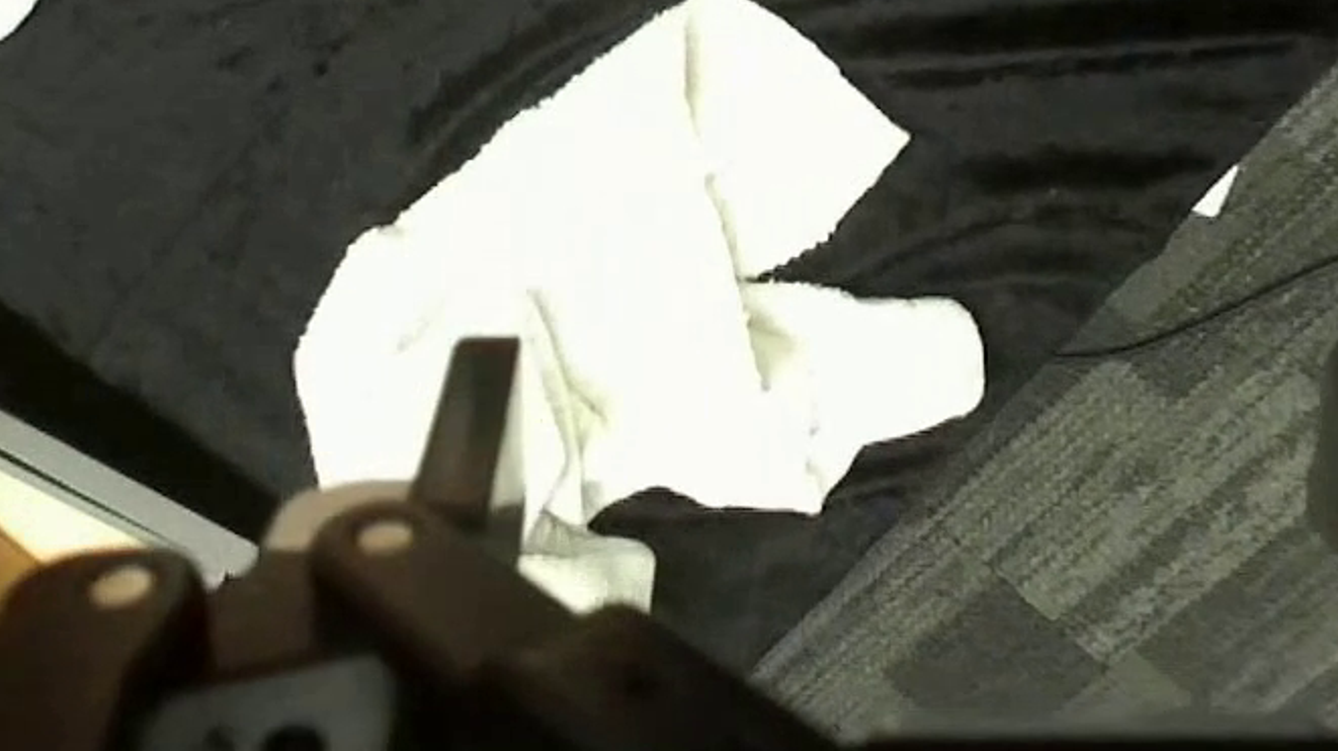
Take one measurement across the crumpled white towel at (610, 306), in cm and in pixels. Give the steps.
True span: about 16.2 cm
Opposite edges: (495, 132), (744, 508)
Apparent span = sqrt((744 - 495)^2 + (508 - 132)^2) = 451 px
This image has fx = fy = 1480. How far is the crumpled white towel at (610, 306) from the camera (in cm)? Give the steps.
Depth = focal length * true span / apparent span = 1480 * 16.2 / 451 = 53.2 cm
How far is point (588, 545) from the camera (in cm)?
54.7
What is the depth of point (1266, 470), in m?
1.449
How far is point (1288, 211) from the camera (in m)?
1.371
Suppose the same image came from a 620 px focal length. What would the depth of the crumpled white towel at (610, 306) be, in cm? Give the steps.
Depth = focal length * true span / apparent span = 620 * 16.2 / 451 = 22.3 cm
